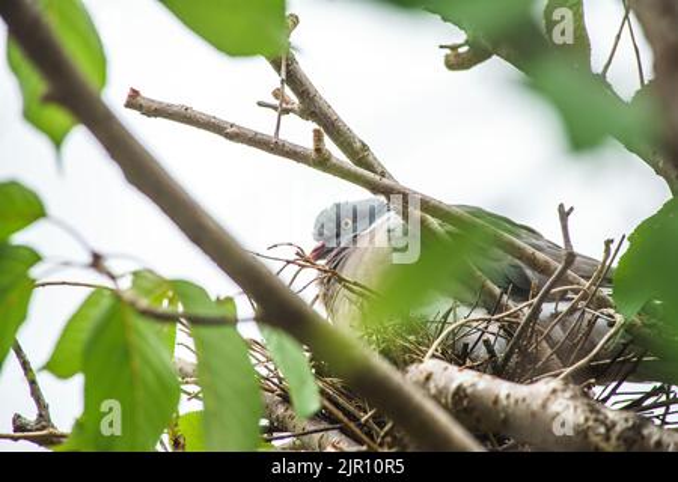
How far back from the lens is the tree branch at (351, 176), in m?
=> ~1.359 m
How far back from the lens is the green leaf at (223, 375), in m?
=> ~0.878 m
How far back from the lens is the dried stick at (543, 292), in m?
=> ~1.274 m
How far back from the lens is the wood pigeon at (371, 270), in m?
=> ~1.754 m
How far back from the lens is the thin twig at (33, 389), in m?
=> ~1.329 m
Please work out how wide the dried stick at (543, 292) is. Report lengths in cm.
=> ~0.9 cm
